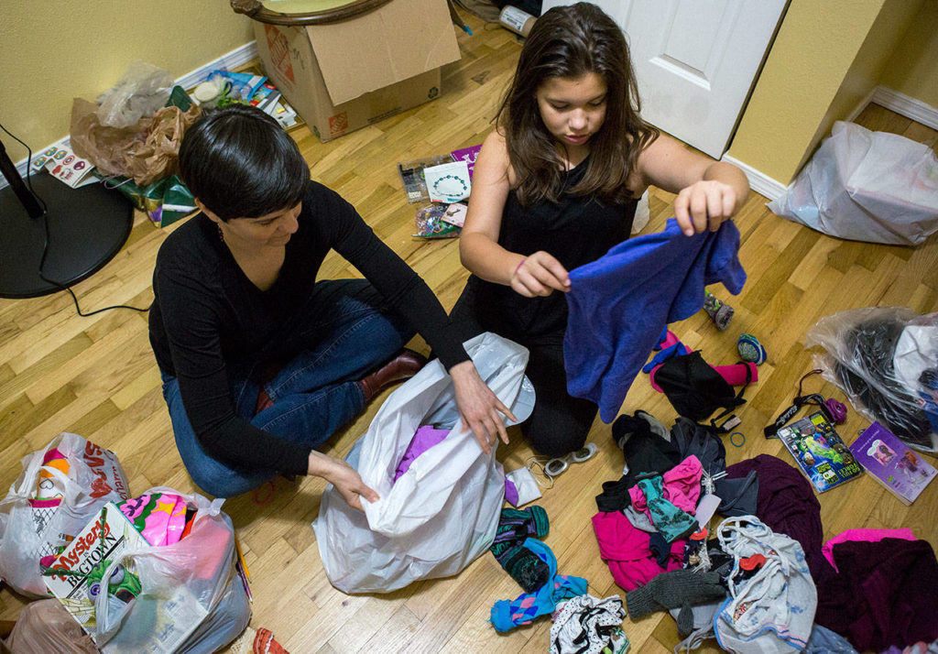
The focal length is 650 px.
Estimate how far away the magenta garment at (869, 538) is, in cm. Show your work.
Endpoints: (824, 556), (908, 528)
True size ≈ 19.3 cm
Size in the image = √((908 - 824)² + (556 - 528)²) = 89 px
Distance from the camera = focal length · true size / size in the image = 650 · 19.3 / 89 = 141.0 cm
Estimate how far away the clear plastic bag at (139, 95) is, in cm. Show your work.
Endpoints: (103, 126), (164, 70)
True size ≈ 26.0 cm
Size in the image = √((164 - 103)² + (126 - 70)²) = 83 px
Distance from the camera = focal length · true size / size in the image = 650 · 26.0 / 83 = 203.6 cm
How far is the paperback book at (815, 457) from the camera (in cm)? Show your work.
Endpoints: (799, 419), (842, 484)
True size ≈ 18.3 cm
Size in the image = √((842 - 799)² + (484 - 419)²) = 78 px
Distance from the camera = focal length · true size / size in the image = 650 · 18.3 / 78 = 152.5 cm
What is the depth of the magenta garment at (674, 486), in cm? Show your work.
Endpoints: (629, 490), (701, 489)
True size ≈ 15.5 cm
Size in the image = √((701 - 629)² + (490 - 489)²) = 72 px
Distance from the camera = focal length · true size / size in the image = 650 · 15.5 / 72 = 139.9 cm
